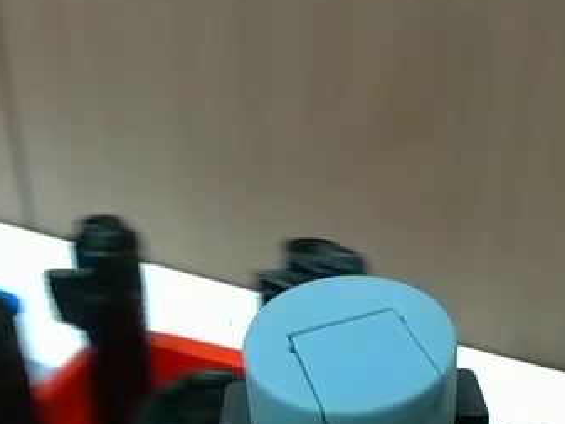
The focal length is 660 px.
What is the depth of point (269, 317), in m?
0.143
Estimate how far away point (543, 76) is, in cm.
43.3
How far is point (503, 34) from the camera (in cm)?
43.2
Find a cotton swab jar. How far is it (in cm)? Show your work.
Location: (348, 355)
Edge pixels: (252, 416), (454, 399)
Apparent size = √((454 − 252)² + (416 − 399)²) = 203 px
Physical size ≈ 4.1 cm
Depth = focal length × physical size ÷ apparent size = 660 × 4.1 ÷ 203 = 13.3 cm
